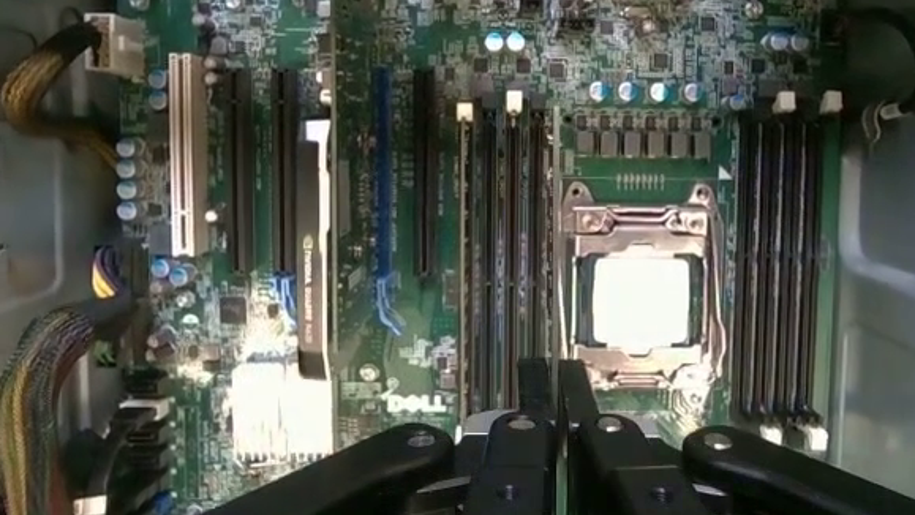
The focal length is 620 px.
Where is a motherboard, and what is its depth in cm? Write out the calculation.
Position in the image: (399, 187)
Edges: (143, 246), (836, 183)
Size in pixels = sqrt((836 - 143)**2 + (246 - 183)**2) = 696 px
True size ~ 31.0 cm
Depth = focal length * true size / size in pixels = 620 * 31.0 / 696 = 27.6 cm
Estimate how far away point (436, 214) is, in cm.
27.8
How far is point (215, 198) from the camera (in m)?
0.274
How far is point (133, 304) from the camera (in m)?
0.228
